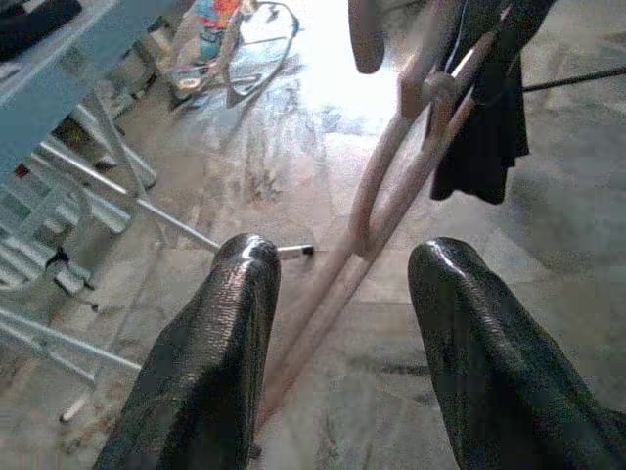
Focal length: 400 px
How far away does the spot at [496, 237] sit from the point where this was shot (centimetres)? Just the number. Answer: 92.6
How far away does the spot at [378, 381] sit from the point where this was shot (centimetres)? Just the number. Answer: 83.3
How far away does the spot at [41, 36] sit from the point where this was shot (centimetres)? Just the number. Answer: 44.4
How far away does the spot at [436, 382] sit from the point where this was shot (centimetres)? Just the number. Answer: 8.5
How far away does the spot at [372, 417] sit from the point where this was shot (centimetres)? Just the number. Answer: 79.7
